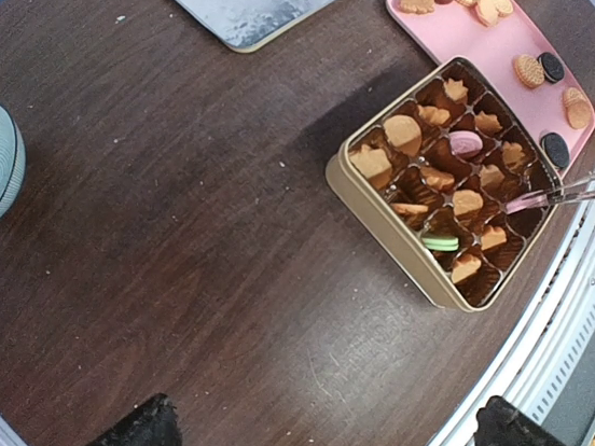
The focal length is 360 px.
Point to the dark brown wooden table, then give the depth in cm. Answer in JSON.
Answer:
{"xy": [187, 235], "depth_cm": 29.3}

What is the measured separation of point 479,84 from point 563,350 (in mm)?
327

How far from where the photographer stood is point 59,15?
300 millimetres

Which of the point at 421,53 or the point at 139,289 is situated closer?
the point at 139,289

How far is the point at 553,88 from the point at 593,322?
12.77 inches

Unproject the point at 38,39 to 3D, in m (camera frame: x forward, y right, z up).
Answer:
(0.292, -0.284, 0.199)

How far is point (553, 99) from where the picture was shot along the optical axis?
0.388 metres

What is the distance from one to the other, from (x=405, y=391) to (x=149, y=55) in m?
0.403

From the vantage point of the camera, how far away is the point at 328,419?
0.944 ft

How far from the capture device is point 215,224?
11.74 inches

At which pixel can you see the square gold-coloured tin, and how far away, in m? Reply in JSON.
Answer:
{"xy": [385, 218], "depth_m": 0.272}

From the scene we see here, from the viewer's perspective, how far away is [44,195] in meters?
0.275

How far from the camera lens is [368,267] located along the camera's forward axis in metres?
0.314

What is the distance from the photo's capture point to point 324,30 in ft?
1.128

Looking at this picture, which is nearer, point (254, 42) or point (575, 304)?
point (254, 42)

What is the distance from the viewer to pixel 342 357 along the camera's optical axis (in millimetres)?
299

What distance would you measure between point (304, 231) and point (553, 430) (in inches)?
15.73

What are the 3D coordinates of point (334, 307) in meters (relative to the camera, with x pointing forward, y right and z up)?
(0.304, 0.032, -0.072)

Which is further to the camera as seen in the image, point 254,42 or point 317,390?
point 254,42

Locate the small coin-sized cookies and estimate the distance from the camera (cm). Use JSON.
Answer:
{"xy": [457, 203], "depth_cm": 28.9}

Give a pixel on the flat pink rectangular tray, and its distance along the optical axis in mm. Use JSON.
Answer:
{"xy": [476, 52], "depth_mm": 373}
